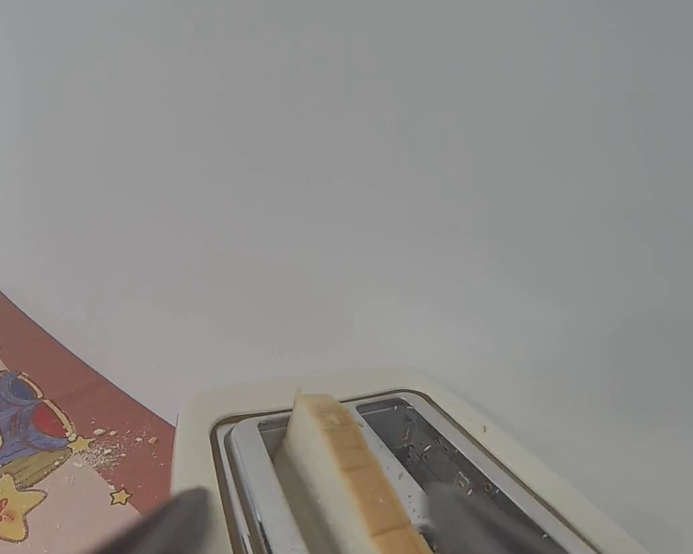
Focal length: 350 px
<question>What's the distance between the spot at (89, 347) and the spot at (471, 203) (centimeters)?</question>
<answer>48.4</answer>
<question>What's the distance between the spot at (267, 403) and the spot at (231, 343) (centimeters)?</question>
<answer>12.9</answer>
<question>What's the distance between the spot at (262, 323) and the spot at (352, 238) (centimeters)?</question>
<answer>9.1</answer>
